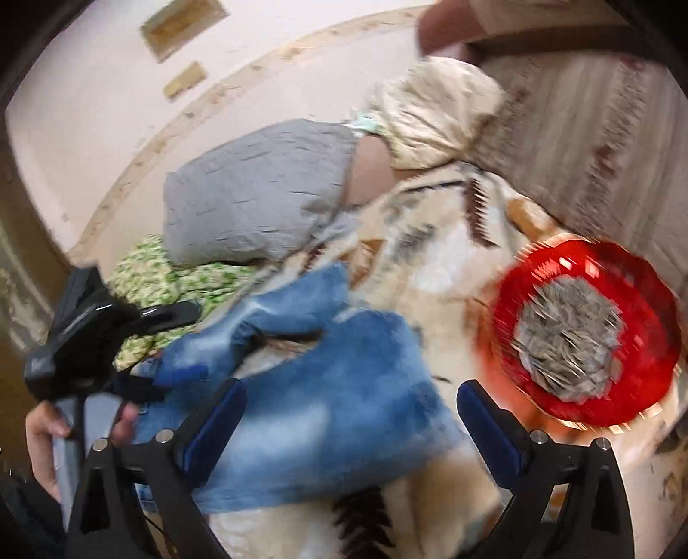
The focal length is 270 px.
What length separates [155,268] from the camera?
0.623 meters

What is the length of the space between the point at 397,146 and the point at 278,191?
1.035 feet

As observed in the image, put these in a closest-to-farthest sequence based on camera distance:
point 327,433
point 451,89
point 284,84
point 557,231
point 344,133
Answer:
point 327,433
point 557,231
point 451,89
point 344,133
point 284,84

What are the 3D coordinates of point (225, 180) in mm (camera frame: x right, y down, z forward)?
(-313, -311, 573)

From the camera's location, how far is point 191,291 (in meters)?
0.629

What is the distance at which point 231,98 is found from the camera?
0.655 meters

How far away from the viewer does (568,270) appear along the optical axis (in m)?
0.215

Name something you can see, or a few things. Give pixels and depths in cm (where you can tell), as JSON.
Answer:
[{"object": "cream pillow", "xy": [434, 112], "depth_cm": 49.7}, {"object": "pants", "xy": [326, 396]}]

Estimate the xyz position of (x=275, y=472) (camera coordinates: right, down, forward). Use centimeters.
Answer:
(-7.2, 16.8, 21.6)

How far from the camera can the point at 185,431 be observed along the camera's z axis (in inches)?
2.60

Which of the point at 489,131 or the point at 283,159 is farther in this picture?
the point at 283,159

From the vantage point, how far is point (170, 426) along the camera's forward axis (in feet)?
1.062

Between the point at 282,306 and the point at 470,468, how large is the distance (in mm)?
364

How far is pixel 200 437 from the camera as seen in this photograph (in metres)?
0.067

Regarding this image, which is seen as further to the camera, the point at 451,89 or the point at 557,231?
the point at 451,89

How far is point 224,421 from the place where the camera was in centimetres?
8.4

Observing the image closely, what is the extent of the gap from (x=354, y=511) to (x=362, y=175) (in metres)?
0.676

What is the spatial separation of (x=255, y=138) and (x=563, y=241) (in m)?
0.684
